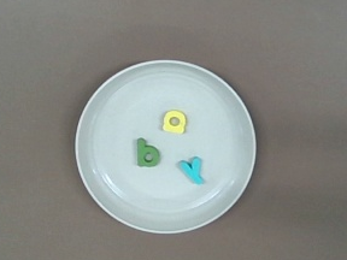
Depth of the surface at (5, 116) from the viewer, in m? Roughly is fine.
0.53 meters

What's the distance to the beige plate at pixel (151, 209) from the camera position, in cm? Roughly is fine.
55 centimeters

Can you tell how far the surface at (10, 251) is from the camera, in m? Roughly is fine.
0.57 meters

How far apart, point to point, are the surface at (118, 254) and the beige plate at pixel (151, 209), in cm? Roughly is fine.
8 centimeters

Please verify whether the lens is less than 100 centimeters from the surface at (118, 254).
Yep

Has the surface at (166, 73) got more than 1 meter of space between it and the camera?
Nope

